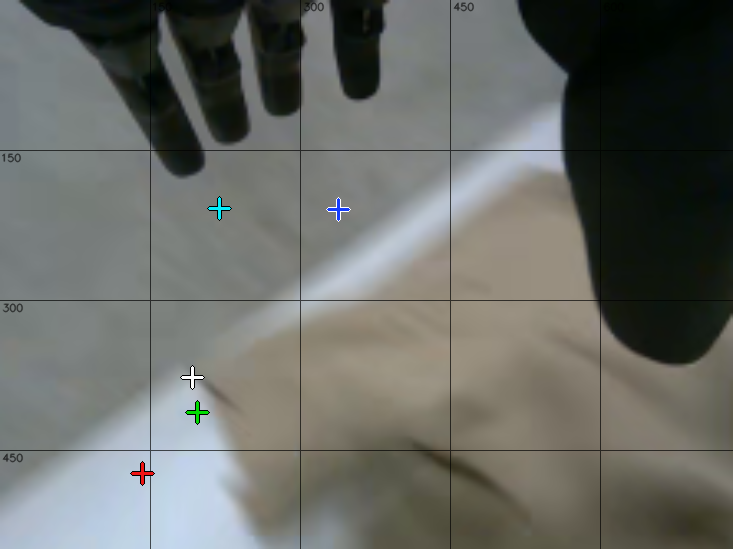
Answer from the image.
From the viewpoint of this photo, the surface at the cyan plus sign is 64.4cm away.
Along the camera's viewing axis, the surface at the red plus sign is 45.6cm out.
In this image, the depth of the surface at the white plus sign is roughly 64.1cm.
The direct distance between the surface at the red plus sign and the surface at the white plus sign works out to 19.3cm.
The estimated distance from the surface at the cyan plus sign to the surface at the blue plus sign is 17.5cm.
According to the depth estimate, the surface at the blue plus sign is 72.9cm from the camera.
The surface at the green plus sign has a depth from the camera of 52.6cm.
